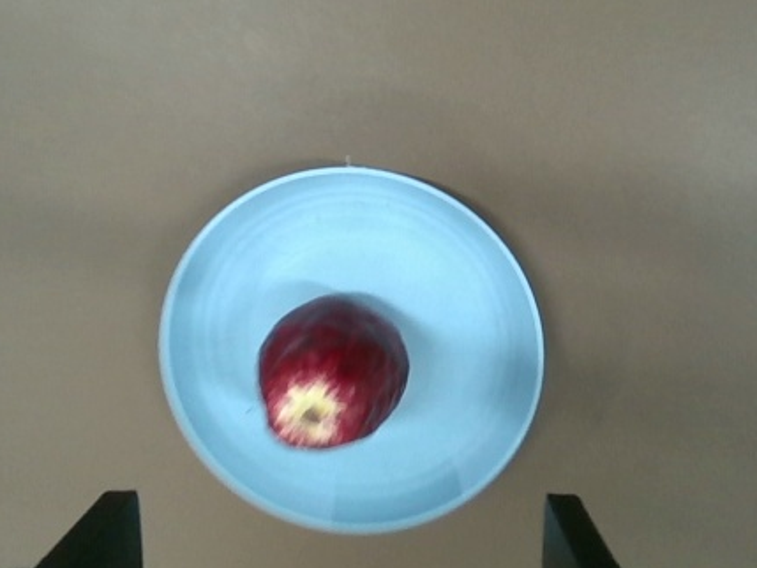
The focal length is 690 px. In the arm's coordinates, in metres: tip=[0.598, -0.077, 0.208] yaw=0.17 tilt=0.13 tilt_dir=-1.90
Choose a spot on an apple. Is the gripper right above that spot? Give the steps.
Apple: at (334, 366)
Where the gripper would land: (383, 341)
Error right in the picture ≈ -0.020 m
Error up in the picture ≈ -0.004 m
Picture right, in the arm's axes = (cos(yaw), sin(yaw)) = (cos(0.17), sin(0.17)) = (0.986, 0.169)
Picture up, in the arm's axes = (-sin(yaw), cos(yaw)) = (-0.169, 0.986)
Move = error right · picture right + error up · picture up = -0.020 · (0.986, 0.169) + (-0.004) · (-0.169, 0.986) = (-0.019, -0.007) m
New position = tip + move = (0.598, -0.077) + (-0.019, -0.007) = (0.579, -0.084) m
Distance to move = √((-0.019)² + (-0.007)²) = 0.02025 m
Lined up (within 0.02 m)? 0.02025 ≥ 0.02, so no
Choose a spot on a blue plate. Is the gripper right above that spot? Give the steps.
Blue plate: at (382, 237)
Where the gripper would land: (383, 341)
Error right in the picture ≈ -0.003 m
Error up in the picture ≈ 0.042 m
Picture right, in the arm's axes = (cos(yaw), sin(yaw)) = (cos(0.17), sin(0.17)) = (0.986, 0.169)
Picture up, in the arm's axes = (-sin(yaw), cos(yaw)) = (-0.169, 0.986)
Move = error right · picture right + error up · picture up = -0.003 · (0.986, 0.169) + 0.042 · (-0.169, 0.986) = (-0.010, 0.041) m
New position = tip + move = (0.598, -0.077) + (-0.010, 0.041) = (0.588, -0.036) m
Distance to move = √((-0.010)² + 0.041²) = 0.042 m
Lined up (within 0.02 m)? 0.042 ≥ 0.02, so no
